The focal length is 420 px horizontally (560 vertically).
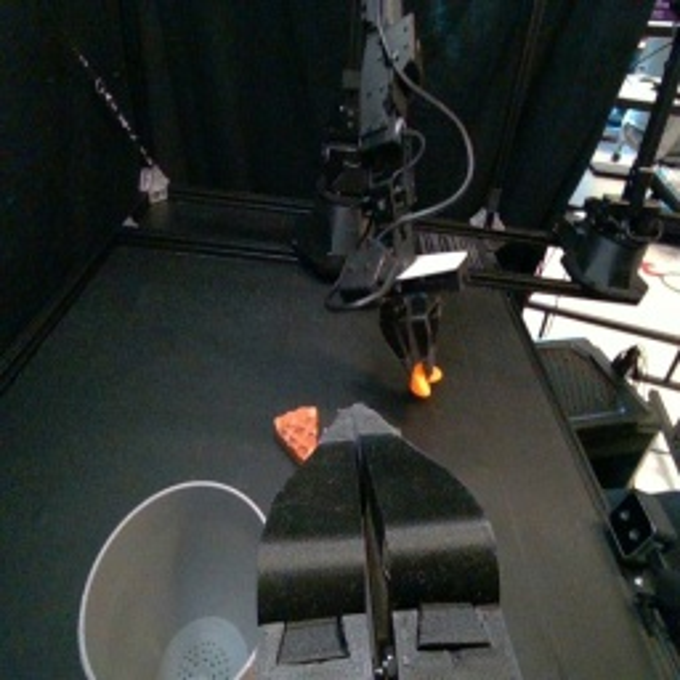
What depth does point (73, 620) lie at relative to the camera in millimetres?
394

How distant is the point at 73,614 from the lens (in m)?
0.396
